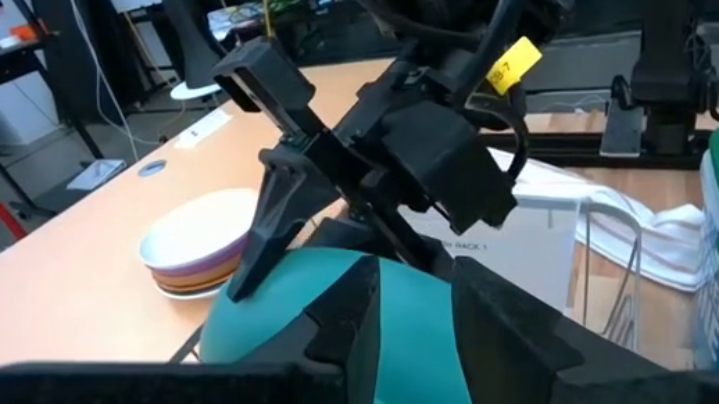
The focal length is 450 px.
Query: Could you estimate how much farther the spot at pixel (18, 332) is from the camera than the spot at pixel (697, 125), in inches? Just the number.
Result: 3.7
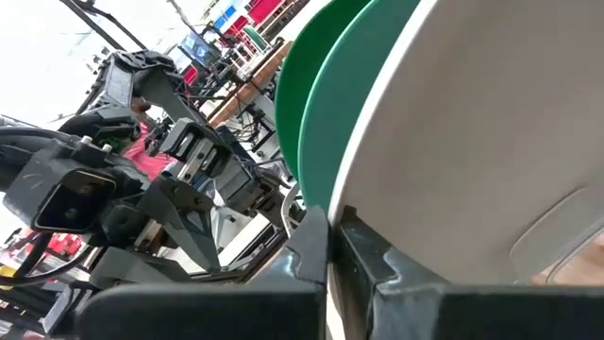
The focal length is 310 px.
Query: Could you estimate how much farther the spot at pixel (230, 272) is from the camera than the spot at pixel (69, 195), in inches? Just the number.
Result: 14.3
